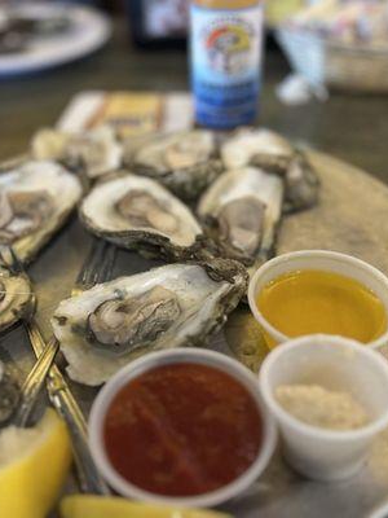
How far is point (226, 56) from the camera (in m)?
0.363
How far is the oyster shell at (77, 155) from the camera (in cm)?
34.8
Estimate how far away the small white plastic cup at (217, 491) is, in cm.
18.3
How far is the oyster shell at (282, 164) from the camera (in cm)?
31.4
